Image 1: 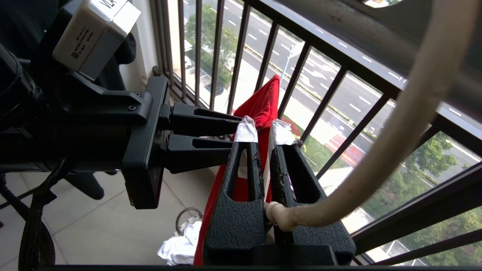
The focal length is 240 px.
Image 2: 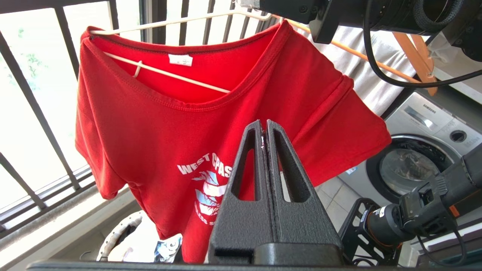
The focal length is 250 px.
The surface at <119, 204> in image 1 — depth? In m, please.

1.40

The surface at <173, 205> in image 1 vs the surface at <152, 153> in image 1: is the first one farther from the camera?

Yes.

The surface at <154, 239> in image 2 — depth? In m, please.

0.96

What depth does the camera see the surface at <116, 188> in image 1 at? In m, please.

1.45

